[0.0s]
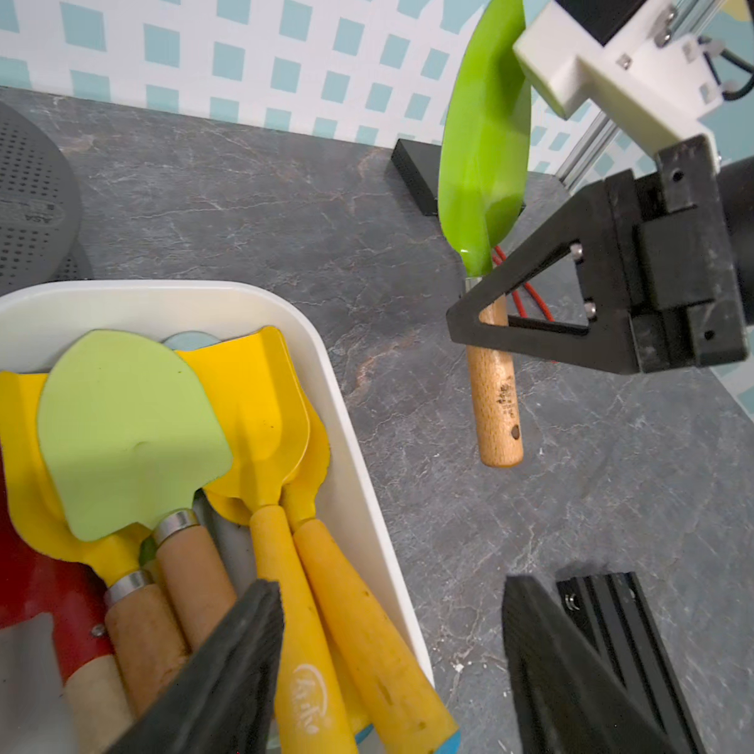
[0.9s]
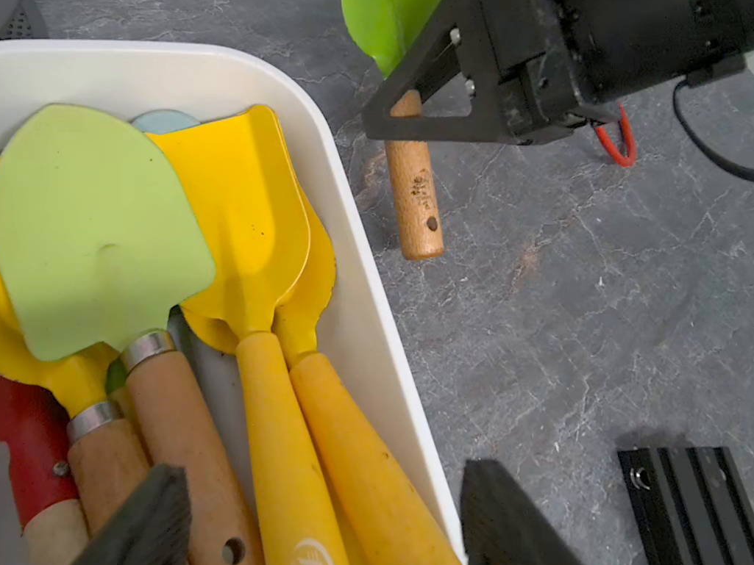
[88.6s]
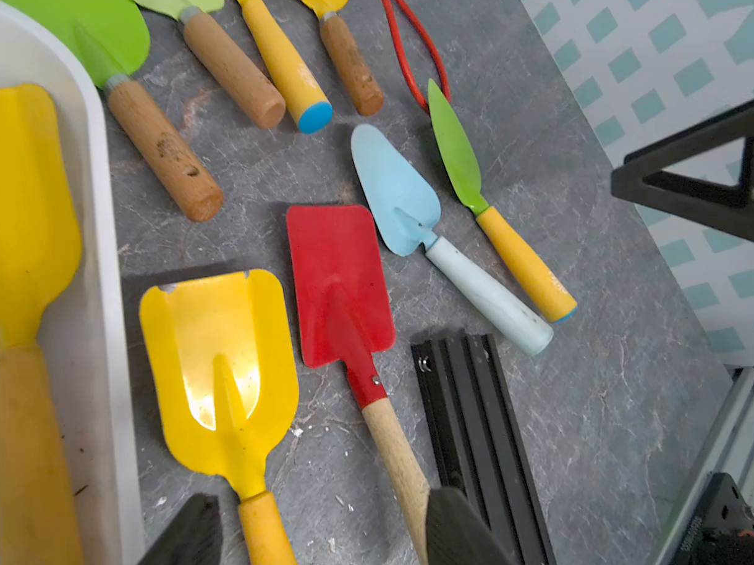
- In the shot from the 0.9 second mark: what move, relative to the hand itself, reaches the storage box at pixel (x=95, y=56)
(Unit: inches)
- To get to the storage box at pixel (x=95, y=56): 3.4 in left, 2.1 in up and 5.4 in forward.
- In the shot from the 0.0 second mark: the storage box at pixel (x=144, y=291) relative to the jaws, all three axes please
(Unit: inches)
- 4.8 in left, 0.9 in up and 5.6 in forward, relative to the hand.
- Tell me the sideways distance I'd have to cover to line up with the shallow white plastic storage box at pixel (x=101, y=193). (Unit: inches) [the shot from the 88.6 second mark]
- Should be 3.1 in left.
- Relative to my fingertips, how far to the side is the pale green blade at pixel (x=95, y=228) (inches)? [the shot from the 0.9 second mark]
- I'd say 3.4 in left.
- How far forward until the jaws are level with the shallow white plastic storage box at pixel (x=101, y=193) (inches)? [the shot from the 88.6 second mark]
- That'd be 3.3 in.
